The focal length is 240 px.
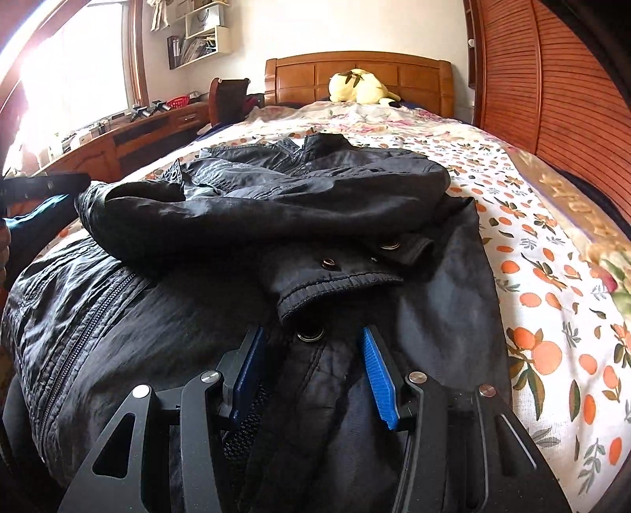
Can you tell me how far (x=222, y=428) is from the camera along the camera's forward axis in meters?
0.06

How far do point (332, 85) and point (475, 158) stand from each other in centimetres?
128.8

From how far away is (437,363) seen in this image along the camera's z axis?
0.312 feet

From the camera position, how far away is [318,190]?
0.17m

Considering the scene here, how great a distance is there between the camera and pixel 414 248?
15.5 cm

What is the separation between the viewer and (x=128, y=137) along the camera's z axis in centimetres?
95.9

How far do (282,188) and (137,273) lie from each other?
13.4 cm

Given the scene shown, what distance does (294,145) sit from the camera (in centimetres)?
48.9

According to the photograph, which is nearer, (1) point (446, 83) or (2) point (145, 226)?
(2) point (145, 226)

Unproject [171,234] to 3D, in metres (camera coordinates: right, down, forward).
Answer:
(-0.099, -0.024, 0.146)

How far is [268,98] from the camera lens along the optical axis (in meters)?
1.56

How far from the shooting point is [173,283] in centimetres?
14.2

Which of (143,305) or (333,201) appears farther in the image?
(333,201)

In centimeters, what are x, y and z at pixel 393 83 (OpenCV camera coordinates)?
(56.7, -133.4, 130.7)

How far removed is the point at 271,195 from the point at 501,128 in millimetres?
1382

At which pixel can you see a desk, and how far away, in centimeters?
(130,134), 97.0 centimeters

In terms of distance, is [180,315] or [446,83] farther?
[446,83]

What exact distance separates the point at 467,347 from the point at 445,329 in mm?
16

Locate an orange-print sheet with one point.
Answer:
(552,316)
